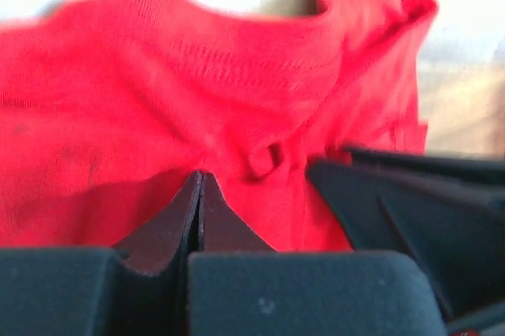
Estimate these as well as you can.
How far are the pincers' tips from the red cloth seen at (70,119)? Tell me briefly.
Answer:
I'd put it at 5cm.
